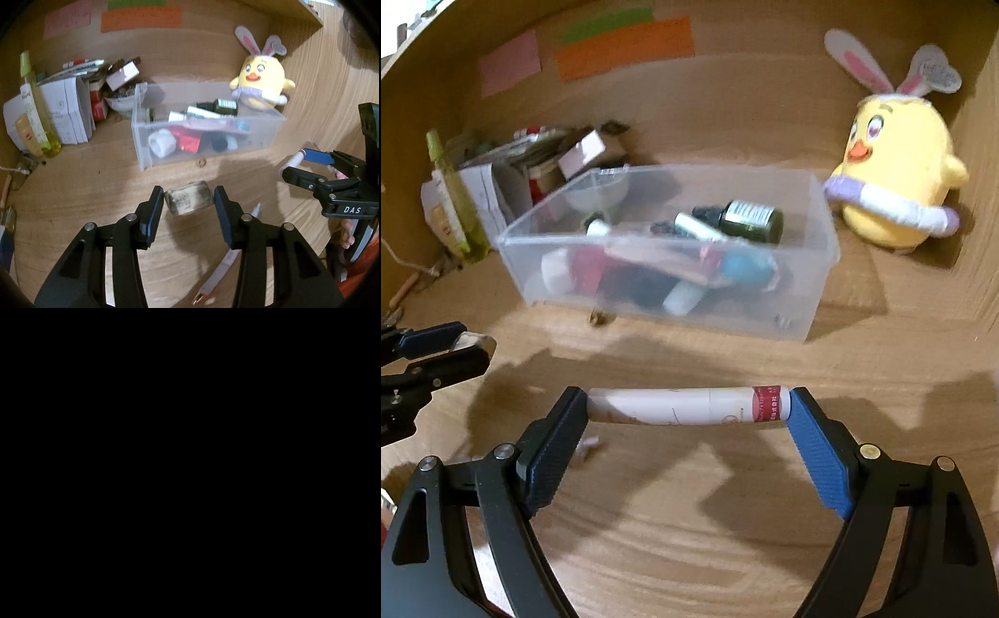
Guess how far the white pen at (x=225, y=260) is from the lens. 11.4 centimeters
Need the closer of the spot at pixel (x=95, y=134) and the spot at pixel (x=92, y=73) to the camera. the spot at pixel (x=92, y=73)
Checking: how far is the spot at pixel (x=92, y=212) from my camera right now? 14.4 centimeters
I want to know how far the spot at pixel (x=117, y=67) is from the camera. 23.7 centimeters
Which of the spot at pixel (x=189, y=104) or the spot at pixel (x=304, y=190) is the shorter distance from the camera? the spot at pixel (x=304, y=190)
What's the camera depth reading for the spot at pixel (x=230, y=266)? 11.6 centimeters
